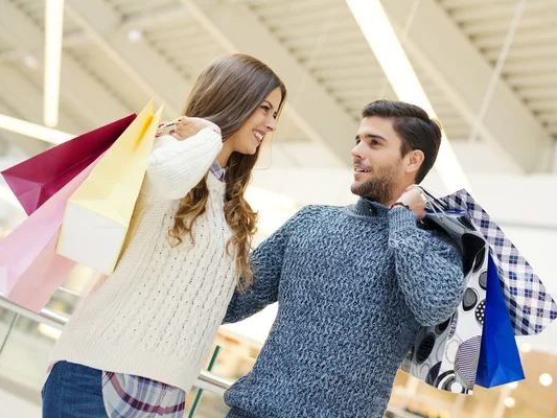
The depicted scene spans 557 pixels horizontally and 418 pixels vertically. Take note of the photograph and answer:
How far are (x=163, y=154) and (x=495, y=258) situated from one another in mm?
926

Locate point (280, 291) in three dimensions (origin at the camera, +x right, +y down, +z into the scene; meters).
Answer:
(0.01, 0.23, 2.11)

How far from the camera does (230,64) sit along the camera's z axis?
211cm

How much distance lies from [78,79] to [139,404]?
1570 centimetres

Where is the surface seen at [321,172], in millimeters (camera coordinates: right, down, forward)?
(656, -552, 11644)

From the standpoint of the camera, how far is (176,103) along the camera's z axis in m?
13.9

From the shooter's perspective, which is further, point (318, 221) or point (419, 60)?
point (419, 60)

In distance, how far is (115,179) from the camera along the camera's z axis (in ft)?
5.78

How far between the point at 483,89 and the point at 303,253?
23.6 feet

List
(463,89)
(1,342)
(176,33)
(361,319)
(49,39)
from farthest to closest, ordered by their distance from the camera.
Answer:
1. (176,33)
2. (463,89)
3. (49,39)
4. (1,342)
5. (361,319)

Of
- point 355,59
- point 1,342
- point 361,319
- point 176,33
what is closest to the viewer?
point 361,319

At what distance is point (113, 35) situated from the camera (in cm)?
1297

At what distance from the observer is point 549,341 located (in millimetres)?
8356

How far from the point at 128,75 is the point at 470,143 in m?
8.95

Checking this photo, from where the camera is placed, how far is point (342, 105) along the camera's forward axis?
11.6m

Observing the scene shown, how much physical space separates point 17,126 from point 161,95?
17.6ft

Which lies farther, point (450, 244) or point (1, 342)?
point (1, 342)

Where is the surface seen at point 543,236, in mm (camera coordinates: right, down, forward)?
(2947, 308, 8481)

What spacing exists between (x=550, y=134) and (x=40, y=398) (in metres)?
7.63

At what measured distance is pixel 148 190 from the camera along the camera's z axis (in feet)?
6.29

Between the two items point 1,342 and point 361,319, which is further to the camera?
point 1,342

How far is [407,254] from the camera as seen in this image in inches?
75.2

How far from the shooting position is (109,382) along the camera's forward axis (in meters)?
1.83
